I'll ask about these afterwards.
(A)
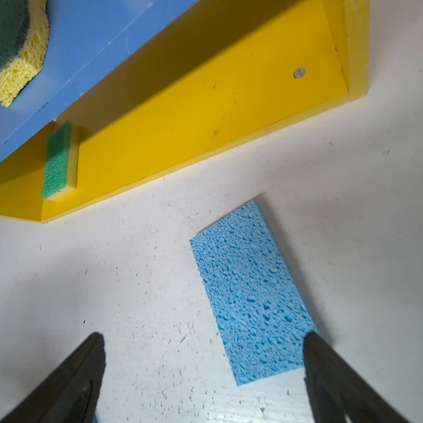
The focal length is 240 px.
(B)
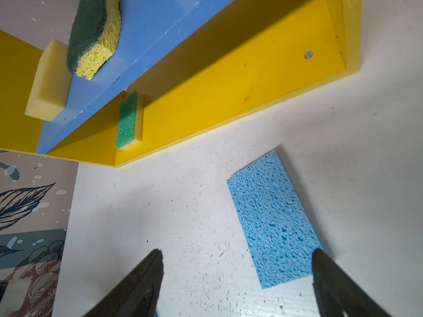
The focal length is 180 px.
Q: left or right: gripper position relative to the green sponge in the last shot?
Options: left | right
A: right
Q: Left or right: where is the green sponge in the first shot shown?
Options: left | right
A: left
